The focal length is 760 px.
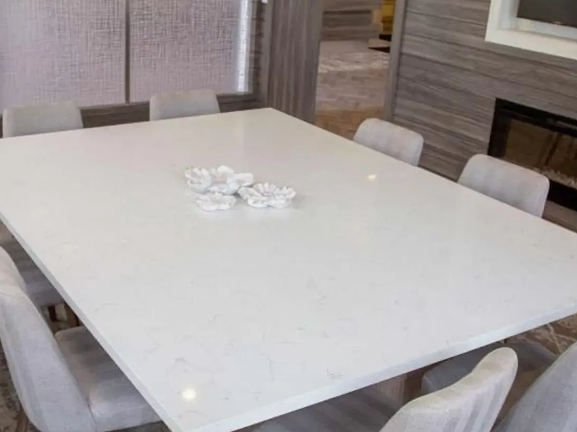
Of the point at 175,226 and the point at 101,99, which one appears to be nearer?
the point at 175,226

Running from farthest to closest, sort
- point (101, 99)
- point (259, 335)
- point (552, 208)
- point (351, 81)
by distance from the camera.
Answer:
point (351, 81), point (101, 99), point (552, 208), point (259, 335)

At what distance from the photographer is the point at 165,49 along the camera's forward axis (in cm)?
601

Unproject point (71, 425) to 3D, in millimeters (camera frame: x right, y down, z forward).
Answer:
(-577, 553, 1946)

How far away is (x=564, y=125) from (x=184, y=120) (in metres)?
1.94

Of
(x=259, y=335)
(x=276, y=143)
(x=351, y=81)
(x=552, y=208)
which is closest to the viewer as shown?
(x=259, y=335)

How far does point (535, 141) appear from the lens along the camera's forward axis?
168 inches

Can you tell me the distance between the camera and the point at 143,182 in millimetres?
2750

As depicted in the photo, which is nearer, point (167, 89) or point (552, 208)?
point (552, 208)

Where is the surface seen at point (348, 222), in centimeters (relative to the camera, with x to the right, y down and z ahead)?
(18, 2, 252)

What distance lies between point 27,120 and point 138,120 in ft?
8.30

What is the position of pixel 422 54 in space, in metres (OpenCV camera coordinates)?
(0.80, -0.99, 4.85)

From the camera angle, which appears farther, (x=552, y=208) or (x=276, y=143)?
(x=552, y=208)

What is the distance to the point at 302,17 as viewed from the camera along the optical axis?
6252 mm

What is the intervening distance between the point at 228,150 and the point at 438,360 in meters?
1.60

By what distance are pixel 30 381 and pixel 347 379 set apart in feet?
2.62

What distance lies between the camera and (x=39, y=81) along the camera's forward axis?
5458 millimetres

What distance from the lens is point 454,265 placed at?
2.25 m

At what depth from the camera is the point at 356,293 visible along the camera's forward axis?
2.03m

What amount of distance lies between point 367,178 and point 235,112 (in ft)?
4.30

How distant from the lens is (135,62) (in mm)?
5866

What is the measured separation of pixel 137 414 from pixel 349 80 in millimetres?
7013

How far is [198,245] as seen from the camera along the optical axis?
224cm
